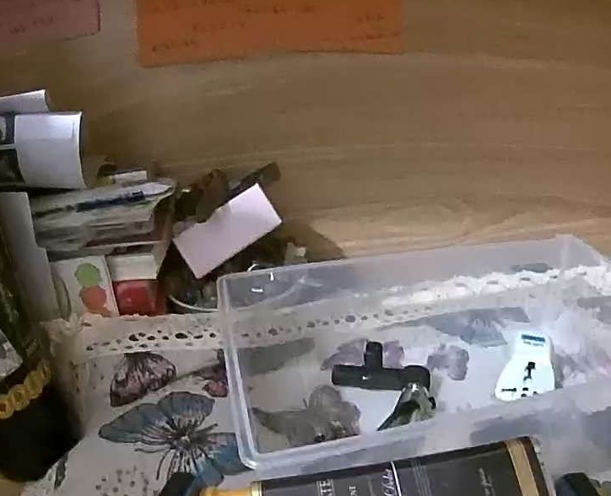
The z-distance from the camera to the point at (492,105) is 43 cm.
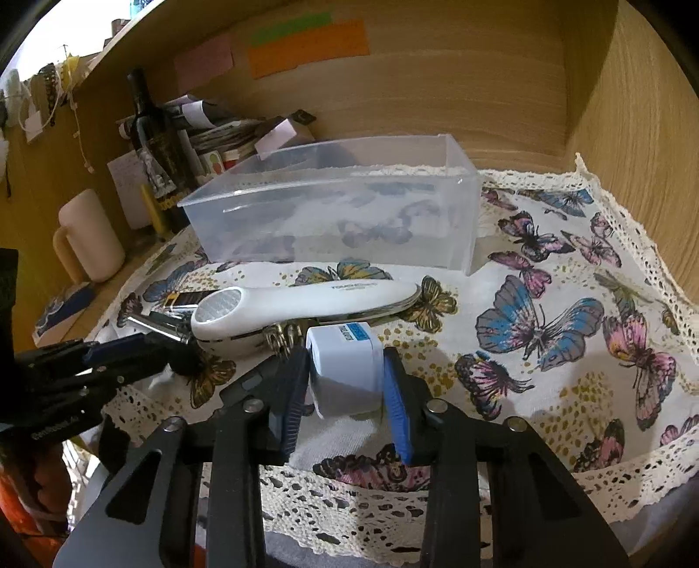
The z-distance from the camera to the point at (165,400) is 14 cm.
